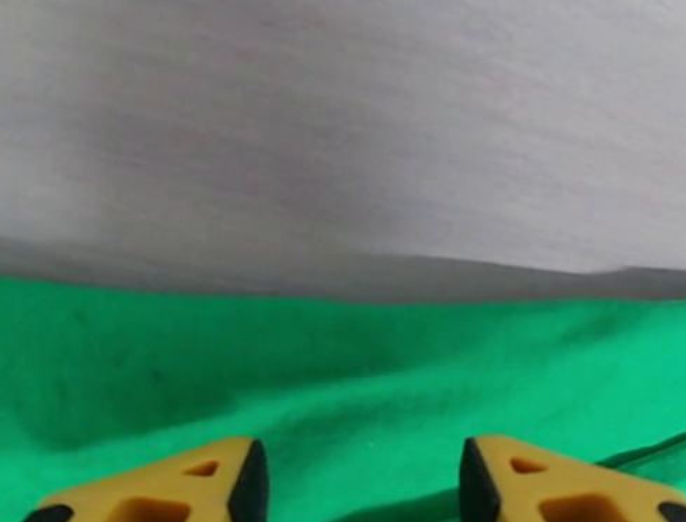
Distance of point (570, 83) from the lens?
11.9 cm
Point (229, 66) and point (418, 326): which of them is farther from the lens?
point (418, 326)
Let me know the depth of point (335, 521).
12.9 cm
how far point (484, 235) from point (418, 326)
2.4 cm
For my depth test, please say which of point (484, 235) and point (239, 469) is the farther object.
point (484, 235)
